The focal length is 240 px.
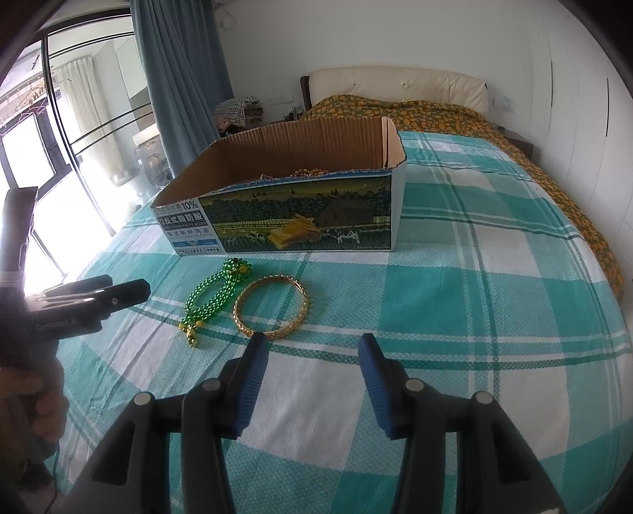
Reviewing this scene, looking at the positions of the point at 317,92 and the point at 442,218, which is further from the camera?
the point at 317,92

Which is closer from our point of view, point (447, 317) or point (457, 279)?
point (447, 317)

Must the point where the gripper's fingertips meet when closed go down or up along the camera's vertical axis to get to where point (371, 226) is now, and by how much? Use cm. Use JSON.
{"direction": "up", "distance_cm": 7.9}

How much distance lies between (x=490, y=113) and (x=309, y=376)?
2.75m

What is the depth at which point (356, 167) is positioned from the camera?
36.2 centimetres

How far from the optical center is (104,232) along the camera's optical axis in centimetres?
122.1

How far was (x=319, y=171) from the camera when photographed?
0.37 meters

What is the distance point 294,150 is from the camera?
1.178ft

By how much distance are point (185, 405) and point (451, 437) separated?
15.1cm

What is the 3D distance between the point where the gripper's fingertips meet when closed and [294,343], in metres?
0.06

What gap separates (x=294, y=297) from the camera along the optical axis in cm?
21.4

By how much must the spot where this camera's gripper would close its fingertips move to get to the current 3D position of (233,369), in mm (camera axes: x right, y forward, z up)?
(-33, -39, -3)

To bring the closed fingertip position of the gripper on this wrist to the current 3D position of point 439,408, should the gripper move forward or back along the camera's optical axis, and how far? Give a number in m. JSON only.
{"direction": "back", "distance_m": 0.066}

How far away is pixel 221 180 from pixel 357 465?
439mm

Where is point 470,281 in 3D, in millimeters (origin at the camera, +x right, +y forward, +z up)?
(144, 188, -7)

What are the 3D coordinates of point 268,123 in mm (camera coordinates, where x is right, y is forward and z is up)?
(-463, 2224, 1615)

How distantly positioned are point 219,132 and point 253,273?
2.08 meters

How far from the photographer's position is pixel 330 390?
0.496ft

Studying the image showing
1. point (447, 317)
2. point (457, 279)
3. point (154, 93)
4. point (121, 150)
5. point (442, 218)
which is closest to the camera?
point (447, 317)

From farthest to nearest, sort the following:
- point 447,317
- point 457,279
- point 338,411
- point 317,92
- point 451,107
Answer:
point 317,92 → point 451,107 → point 457,279 → point 447,317 → point 338,411

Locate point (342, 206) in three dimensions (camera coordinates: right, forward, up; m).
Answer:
(0.027, 0.204, 0.058)

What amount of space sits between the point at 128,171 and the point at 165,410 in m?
3.21

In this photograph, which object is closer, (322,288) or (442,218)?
(322,288)

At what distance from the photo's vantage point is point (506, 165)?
341 mm

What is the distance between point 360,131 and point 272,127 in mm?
137

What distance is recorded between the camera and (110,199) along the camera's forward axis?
204.5cm

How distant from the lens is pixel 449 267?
0.667 ft
